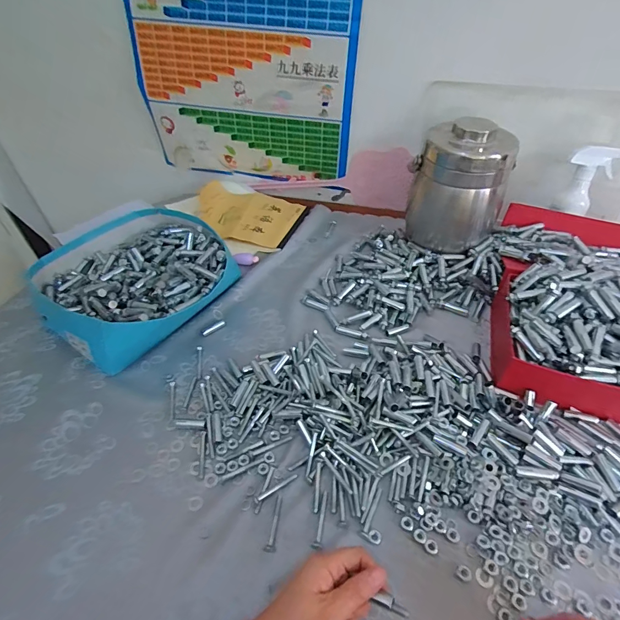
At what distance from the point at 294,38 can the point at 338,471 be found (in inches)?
29.07

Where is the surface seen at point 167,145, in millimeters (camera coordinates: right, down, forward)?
(-342, -395, 903)

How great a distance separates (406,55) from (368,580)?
83.6 cm

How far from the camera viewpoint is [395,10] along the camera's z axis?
0.672m

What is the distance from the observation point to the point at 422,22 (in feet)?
2.285

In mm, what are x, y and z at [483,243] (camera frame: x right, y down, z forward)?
(317, -121, 688)

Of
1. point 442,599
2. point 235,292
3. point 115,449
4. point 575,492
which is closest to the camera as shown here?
point 442,599

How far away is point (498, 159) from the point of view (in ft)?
1.970

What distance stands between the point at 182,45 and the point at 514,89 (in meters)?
0.676

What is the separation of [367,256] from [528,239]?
29.1cm

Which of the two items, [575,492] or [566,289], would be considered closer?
[575,492]

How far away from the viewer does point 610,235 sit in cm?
69.2

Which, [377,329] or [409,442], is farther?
[377,329]

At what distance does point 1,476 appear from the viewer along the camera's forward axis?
1.434 feet

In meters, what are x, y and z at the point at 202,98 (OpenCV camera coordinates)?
(-0.230, -0.455, 0.809)

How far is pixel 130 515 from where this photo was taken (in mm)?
413

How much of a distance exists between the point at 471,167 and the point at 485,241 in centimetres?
14.4

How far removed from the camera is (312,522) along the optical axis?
1.332ft

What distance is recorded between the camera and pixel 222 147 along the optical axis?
0.877m

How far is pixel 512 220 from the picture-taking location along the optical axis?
72.7cm

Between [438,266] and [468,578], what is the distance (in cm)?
47.1

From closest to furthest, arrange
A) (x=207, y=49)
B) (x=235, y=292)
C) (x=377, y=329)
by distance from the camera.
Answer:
1. (x=377, y=329)
2. (x=235, y=292)
3. (x=207, y=49)

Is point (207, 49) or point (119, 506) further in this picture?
point (207, 49)
